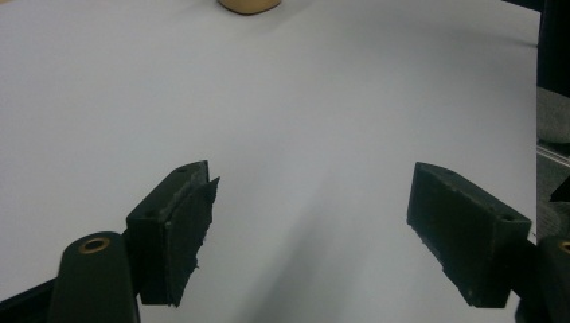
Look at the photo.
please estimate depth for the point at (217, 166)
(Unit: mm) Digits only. 202
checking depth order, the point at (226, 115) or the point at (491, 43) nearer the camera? point at (226, 115)
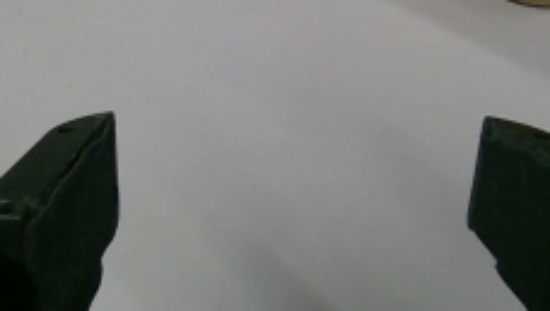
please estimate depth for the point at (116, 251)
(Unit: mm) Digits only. 174
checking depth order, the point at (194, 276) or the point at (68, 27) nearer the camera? point at (194, 276)
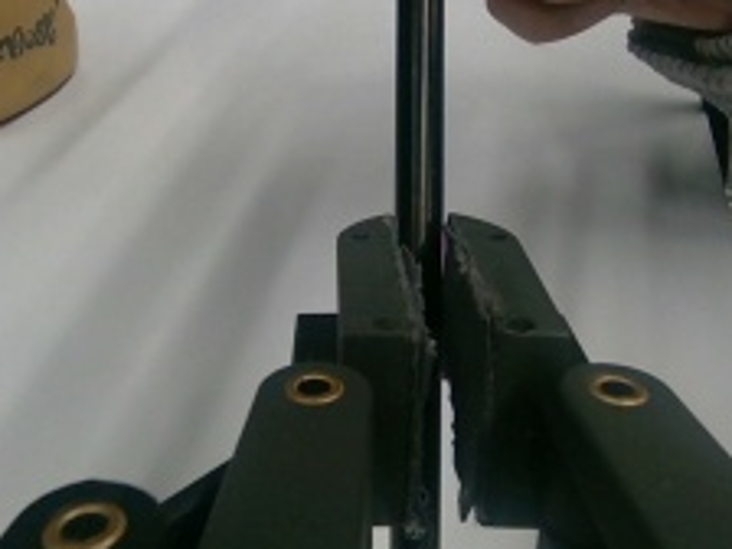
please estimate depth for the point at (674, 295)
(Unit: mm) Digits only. 264
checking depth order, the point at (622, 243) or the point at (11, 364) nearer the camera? point at (11, 364)
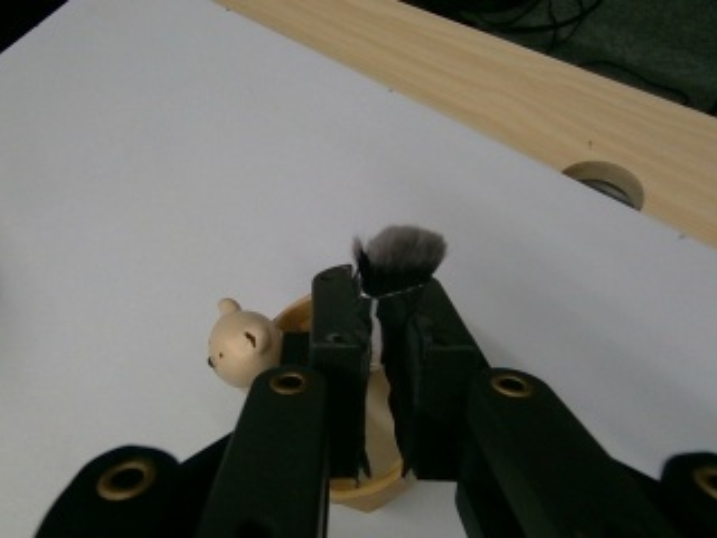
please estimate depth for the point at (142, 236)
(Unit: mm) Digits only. 327
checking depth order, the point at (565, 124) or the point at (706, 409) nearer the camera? point at (706, 409)
